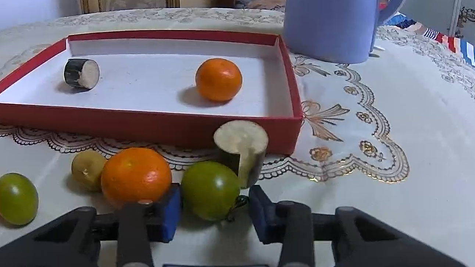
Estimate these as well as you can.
[request] Suppose the green tomato at <211, 190> is rotated so it points at the green fruit at <17, 198>. Does it then point right or left in the camera's view?
[reply] Left.
[request] To slide the green fruit at <17, 198> until it touches the green tomato at <211, 190>, which way, right or left, must the green fruit at <17, 198> be pushed as seen in the image?
[reply] Right.
